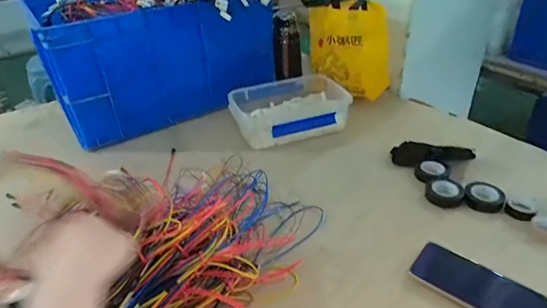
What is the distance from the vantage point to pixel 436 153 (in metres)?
0.76

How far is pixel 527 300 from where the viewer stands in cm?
47.9

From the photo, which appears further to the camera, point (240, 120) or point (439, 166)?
point (240, 120)

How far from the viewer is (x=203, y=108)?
3.276 ft

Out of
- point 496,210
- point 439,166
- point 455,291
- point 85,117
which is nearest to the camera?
point 455,291

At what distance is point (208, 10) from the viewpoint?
2.725 ft

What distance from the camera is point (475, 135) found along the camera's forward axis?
0.96 metres

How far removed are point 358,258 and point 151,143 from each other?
0.50m

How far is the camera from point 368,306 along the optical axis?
505 mm

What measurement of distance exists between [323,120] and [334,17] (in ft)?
0.84

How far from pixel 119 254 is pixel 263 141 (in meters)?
0.49

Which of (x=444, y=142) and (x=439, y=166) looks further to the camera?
(x=444, y=142)

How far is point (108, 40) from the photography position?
77.6 centimetres

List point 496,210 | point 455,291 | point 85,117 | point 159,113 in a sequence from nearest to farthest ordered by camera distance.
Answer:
1. point 455,291
2. point 496,210
3. point 85,117
4. point 159,113

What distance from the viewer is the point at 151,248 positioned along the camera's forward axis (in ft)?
1.53

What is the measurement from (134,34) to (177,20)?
0.10m

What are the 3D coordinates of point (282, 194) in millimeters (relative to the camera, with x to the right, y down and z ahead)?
(15, 74, 694)

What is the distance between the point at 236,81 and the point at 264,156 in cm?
31.0

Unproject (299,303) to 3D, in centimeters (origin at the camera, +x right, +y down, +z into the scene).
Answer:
(3.5, 19.8, 50.6)

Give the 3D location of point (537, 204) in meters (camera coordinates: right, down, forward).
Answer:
(0.433, 0.082, 0.626)

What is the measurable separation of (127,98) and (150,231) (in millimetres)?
476

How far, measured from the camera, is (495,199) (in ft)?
2.11

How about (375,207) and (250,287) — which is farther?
(375,207)
